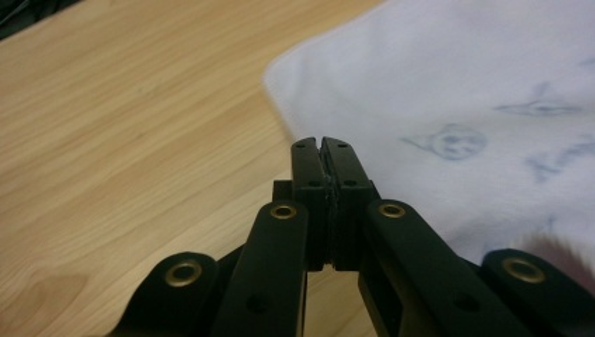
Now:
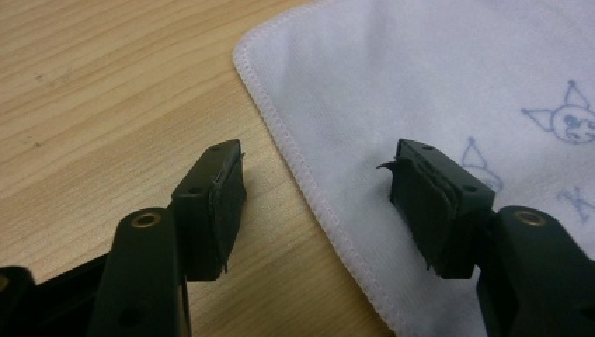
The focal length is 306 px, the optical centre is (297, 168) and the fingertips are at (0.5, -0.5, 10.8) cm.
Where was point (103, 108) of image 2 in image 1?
[182, 109]
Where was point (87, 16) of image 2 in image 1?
[169, 46]
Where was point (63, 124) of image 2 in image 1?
[156, 121]
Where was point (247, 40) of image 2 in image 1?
[271, 65]
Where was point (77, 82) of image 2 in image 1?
[164, 92]
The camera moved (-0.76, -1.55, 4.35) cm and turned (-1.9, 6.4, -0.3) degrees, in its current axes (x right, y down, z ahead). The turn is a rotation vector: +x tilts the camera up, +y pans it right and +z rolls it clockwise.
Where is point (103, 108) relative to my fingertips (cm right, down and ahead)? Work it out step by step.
Same point in image 1: (182, 109)
Lens distortion: small
Without the rotation = (182, 109) rotated by (1.9, -6.4, 0.3) degrees = (140, 94)
Disparity in x = 140 - 103 = 37 px
Pixels from centre = 140 - 297 = -157 px
Depth = (focal length * move right - pixels from centre * move ahead) / disparity = (306 * (-0.76) - (-157) * 4.35) / 37 = (-232.56 - (-682.95)) / 37 = 450.39 / 37 = 12.2 cm
Right of the camera = (x - centre x) * depth / focal length = (103 - 297) * 12.2 / 306 = -7.7 cm
Down from the camera = (y - centre y) * depth / focal length = (108 - 168) * 12.2 / 306 = -2.4 cm
From the fingertips = (right, down, depth) - fingertips = (-7.7, -2.4, 12.2) - (0.5, -0.5, 10.8) = (-8.2, -1.9, 1.4) cm
Is that point where the fingertips would close? no
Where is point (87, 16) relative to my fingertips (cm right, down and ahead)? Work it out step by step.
Same point in image 1: (169, 46)
Lens distortion: small
Without the rotation = (169, 46) rotated by (1.9, -6.4, 0.3) degrees = (125, 26)
Disparity in x = 125 - 87 = 38 px
Pixels from centre = 125 - 297 = -172 px
Depth = (focal length * move right - pixels from centre * move ahead) / disparity = (306 * (-0.76) - (-172) * 4.35) / 38 = (-232.56 - (-748.2)) / 38 = 515.64 / 38 = 13.6 cm
Right of the camera ≈ -9.5 cm
Down from the camera ≈ -6.9 cm
From the fingertips = (right, down, depth) - fingertips = (-9.5, -6.9, 13.6) - (0.5, -0.5, 10.8) = (-10.0, -6.4, 2.8) cm
Is that point where the fingertips would close? no
